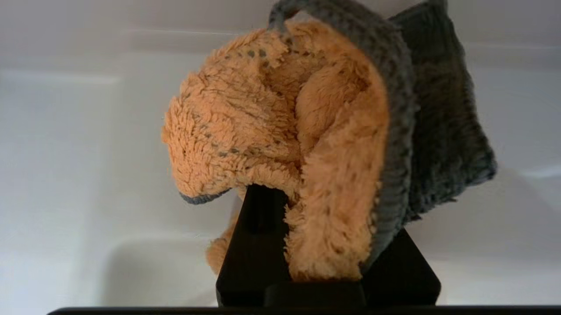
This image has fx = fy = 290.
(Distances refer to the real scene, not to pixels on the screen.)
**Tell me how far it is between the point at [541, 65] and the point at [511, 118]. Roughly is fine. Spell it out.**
thirty-eight millimetres

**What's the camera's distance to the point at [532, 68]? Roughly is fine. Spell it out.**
one hundred seventy-four millimetres

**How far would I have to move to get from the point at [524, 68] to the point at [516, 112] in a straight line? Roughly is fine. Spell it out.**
twenty-seven millimetres

